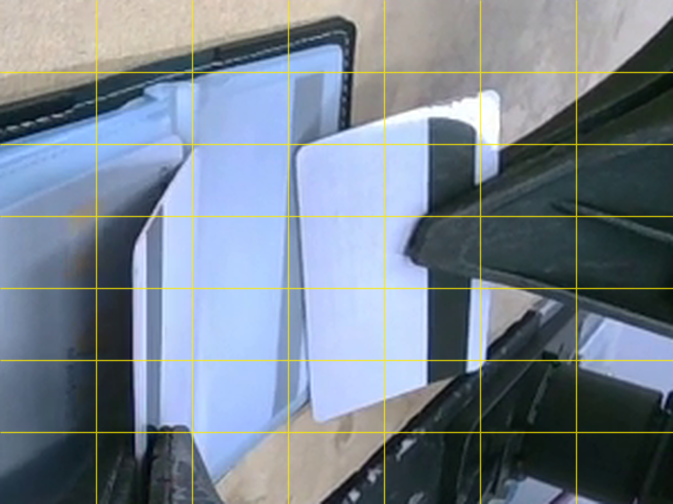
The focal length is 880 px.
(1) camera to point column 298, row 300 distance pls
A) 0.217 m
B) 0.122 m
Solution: A)
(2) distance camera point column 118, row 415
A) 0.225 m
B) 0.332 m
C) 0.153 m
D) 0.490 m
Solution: C)
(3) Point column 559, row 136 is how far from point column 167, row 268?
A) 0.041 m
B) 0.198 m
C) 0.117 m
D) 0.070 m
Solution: C)
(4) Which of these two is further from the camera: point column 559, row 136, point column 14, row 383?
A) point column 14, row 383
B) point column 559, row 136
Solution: B)
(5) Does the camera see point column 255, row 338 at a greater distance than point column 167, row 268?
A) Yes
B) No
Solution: A)
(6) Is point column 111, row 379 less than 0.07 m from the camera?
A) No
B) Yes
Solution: A)
